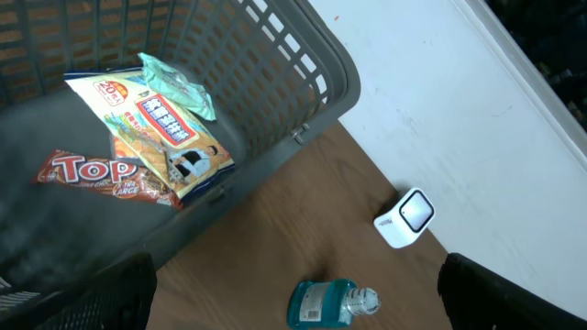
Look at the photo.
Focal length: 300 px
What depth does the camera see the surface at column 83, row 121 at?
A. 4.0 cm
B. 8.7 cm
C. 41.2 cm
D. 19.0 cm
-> C. 41.2 cm
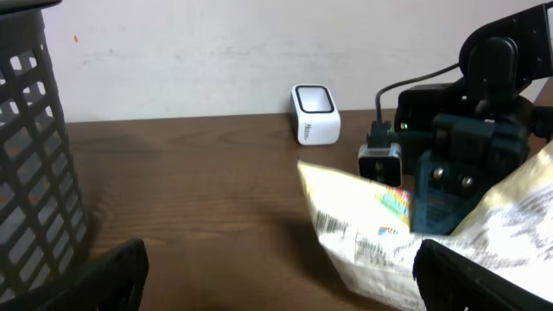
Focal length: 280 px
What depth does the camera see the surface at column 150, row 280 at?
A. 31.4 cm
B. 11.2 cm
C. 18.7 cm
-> A. 31.4 cm
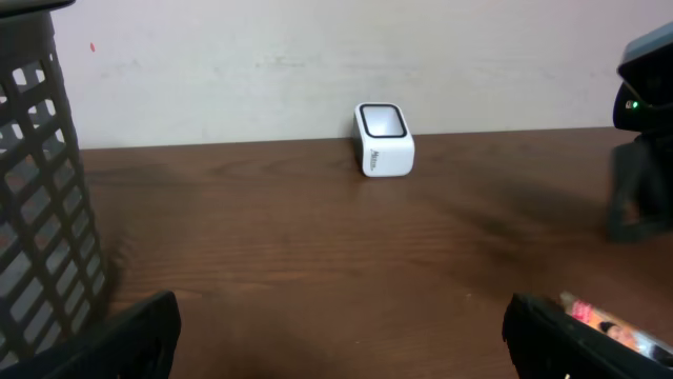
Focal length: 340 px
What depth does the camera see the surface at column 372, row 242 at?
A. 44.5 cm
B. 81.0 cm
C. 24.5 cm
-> A. 44.5 cm
